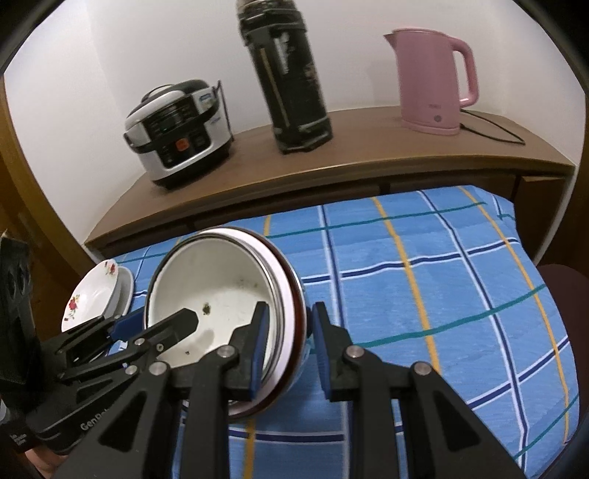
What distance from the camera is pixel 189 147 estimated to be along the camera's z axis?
36.5 cm

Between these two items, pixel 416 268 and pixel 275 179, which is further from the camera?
pixel 275 179

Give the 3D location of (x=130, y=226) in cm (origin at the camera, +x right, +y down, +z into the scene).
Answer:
(-33.0, -5.3, 38.9)

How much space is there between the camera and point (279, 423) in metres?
0.144

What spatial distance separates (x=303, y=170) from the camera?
0.320 meters

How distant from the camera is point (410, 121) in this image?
0.360 metres

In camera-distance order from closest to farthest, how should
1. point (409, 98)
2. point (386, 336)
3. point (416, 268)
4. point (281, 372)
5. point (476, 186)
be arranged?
point (281, 372)
point (386, 336)
point (416, 268)
point (476, 186)
point (409, 98)

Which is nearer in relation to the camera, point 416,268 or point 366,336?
point 366,336

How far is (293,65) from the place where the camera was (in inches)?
10.61

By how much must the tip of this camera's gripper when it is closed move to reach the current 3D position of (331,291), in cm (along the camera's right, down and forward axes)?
(4.3, 0.3, 9.3)

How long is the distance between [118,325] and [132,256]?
0.302 m

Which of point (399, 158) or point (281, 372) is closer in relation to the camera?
point (281, 372)

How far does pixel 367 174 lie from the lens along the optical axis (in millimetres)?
310

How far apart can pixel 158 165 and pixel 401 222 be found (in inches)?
17.05

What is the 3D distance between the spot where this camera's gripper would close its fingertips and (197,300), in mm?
85

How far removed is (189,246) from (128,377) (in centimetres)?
9.9

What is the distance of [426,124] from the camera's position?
33.2 cm

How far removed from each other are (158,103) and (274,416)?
0.478 meters

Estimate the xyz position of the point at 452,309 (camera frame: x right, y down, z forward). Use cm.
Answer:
(15.6, 5.5, 16.7)

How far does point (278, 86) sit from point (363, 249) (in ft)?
0.903

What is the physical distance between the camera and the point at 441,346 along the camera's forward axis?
149 mm

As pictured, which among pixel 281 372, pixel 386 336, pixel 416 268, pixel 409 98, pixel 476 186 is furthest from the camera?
pixel 409 98

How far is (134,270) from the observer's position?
1.096 ft

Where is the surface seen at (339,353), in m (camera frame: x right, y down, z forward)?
(0.020, 0.040, 0.081)

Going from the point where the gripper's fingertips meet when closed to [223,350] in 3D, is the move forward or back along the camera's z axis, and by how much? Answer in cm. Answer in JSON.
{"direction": "back", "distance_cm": 5.1}

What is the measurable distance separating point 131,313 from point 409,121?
543 mm

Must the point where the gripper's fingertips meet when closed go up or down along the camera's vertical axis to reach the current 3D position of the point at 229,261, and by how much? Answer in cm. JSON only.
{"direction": "up", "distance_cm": 2.9}
